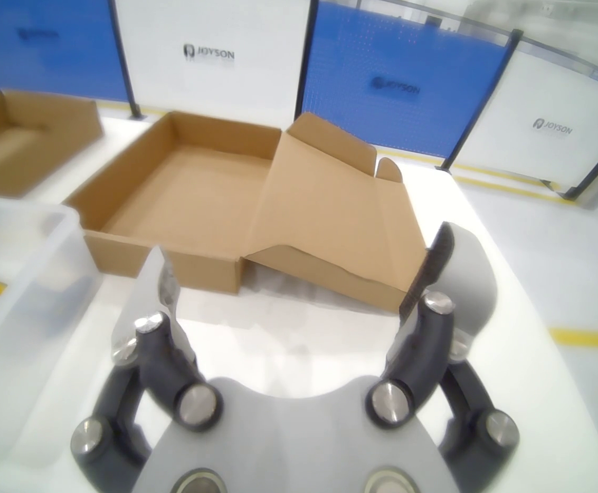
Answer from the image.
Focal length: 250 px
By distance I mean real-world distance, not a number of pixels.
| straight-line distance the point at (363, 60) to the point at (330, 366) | 226 centimeters |
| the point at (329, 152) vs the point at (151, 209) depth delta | 11 centimeters |
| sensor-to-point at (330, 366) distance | 26 centimeters |
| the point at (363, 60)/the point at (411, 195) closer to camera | the point at (411, 195) |
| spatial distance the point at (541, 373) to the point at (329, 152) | 45 centimeters |
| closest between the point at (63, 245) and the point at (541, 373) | the point at (63, 245) |
